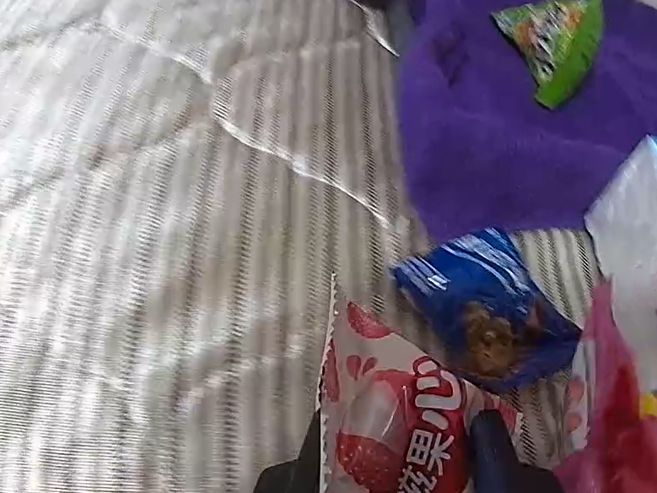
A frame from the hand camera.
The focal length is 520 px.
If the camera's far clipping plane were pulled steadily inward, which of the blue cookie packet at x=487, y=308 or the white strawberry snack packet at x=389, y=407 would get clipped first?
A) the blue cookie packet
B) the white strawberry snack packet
A
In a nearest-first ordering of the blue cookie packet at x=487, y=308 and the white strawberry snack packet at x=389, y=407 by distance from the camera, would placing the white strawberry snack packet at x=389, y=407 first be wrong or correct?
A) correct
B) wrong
A
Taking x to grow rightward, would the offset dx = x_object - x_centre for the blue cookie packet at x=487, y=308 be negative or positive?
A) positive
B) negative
A
